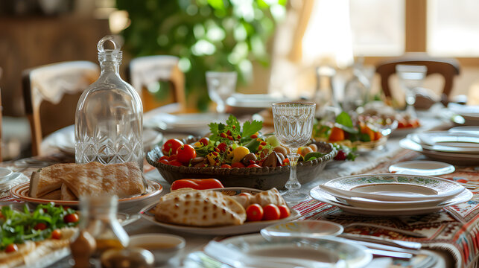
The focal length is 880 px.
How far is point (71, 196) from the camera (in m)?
1.456
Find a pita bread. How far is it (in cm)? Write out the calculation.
Position in the image: (200, 208)
Edge pixels: (156, 207), (245, 211)
Apparent size = √((245 − 156)² + (211 − 207)²) = 89 px
Real size ≈ 13.9 cm
Distance from the camera = focal length × real size / apparent size = 880 × 13.9 / 89 = 137.4 cm
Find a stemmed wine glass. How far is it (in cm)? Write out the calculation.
Position in the image: (293, 138)
Edge pixels: (293, 102), (293, 202)
Apparent size = 202 − 102 = 100 px
Real size ≈ 17.9 cm
Distance from the camera = focal length × real size / apparent size = 880 × 17.9 / 100 = 157.5 cm
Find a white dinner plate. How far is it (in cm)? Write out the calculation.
Position in the image: (218, 229)
Edge pixels: (141, 214), (297, 217)
Apparent size = √((297 − 141)² + (217 − 214)²) = 156 px
Real size ≈ 24.2 cm
Distance from the camera = focal length × real size / apparent size = 880 × 24.2 / 156 = 136.5 cm
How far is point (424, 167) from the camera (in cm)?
185.5
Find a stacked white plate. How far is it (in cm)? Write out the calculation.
Position in the image: (390, 193)
Edge pixels: (310, 193), (471, 195)
Apparent size = √((471 − 310)² + (195 − 193)²) = 161 px
Real size ≈ 27.6 cm
Distance from the camera = focal length × real size / apparent size = 880 × 27.6 / 161 = 150.9 cm
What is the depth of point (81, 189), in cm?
143.4
